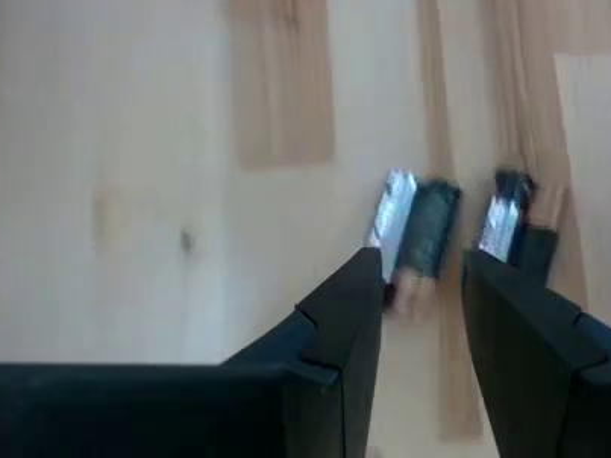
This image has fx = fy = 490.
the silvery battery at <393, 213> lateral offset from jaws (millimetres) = left: 5
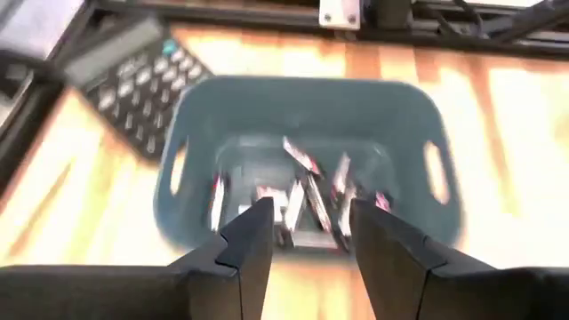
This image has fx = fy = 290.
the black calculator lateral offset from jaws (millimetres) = left: 168
